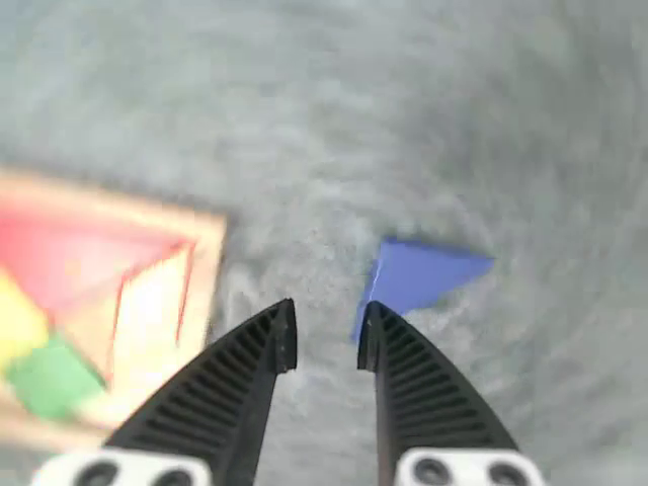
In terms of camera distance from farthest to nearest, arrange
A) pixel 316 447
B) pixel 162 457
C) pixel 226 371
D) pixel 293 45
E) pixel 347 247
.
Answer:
pixel 316 447
pixel 347 247
pixel 293 45
pixel 226 371
pixel 162 457

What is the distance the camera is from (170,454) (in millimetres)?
77

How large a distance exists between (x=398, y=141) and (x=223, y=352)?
0.374 ft

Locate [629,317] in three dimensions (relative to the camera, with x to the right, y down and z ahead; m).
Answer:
(0.132, 0.033, 0.204)

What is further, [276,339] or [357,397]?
[357,397]

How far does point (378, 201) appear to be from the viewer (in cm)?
18.8

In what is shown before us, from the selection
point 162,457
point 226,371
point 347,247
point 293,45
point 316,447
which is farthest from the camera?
point 316,447

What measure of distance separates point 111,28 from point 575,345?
232 millimetres

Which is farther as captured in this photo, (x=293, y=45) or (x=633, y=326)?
(x=633, y=326)

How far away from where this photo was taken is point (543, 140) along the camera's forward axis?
0.183m

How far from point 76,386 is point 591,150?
0.236 metres

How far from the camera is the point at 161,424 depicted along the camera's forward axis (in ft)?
0.271

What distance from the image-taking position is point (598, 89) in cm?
17.8

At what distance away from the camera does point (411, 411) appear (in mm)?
90

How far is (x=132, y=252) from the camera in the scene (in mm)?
182

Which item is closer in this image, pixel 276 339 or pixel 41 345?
pixel 276 339

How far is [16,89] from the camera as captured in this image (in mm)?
174

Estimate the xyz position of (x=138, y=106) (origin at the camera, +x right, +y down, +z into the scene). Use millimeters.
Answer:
(-75, -53, 177)

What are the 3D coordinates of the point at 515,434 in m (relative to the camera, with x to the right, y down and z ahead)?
(0.087, 0.092, 0.219)

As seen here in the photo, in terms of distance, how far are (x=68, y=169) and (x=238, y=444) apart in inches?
5.83

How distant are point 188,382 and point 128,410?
13.0cm

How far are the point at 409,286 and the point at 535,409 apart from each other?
3.55 inches

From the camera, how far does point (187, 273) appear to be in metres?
0.185
